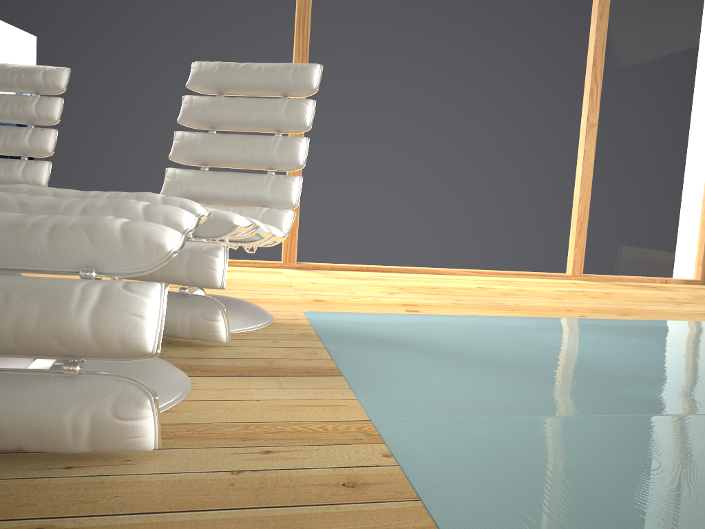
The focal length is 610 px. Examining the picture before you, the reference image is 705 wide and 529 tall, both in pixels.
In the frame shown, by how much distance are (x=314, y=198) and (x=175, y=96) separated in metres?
0.96

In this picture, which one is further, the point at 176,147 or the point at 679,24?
the point at 679,24

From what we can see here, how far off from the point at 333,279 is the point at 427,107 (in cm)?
122

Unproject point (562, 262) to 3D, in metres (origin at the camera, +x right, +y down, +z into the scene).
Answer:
(1.36, 0.10, 3.97)

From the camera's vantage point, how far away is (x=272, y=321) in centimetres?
215

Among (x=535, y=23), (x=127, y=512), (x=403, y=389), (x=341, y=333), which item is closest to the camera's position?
(x=127, y=512)

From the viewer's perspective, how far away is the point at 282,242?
11.8 ft

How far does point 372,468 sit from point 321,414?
26 centimetres

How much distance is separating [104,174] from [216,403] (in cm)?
241

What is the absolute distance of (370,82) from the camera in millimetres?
3594

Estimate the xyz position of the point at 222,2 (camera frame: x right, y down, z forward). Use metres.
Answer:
(-0.72, -1.35, 3.38)

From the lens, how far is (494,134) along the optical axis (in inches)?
149

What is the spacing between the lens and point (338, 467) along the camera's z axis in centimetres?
105

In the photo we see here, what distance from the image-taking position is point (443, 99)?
370 cm

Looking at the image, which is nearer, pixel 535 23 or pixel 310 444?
pixel 310 444

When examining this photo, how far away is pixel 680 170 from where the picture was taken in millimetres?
4084

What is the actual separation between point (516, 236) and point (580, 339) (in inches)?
68.9

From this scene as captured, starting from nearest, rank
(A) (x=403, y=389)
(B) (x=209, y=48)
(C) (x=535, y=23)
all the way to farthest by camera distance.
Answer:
(A) (x=403, y=389)
(B) (x=209, y=48)
(C) (x=535, y=23)

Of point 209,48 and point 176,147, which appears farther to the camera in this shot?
point 209,48

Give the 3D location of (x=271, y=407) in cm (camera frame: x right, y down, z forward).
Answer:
(-17, 35, 131)

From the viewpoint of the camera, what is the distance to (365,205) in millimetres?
3663

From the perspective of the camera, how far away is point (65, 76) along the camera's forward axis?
2870mm

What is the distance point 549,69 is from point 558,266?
4.12ft
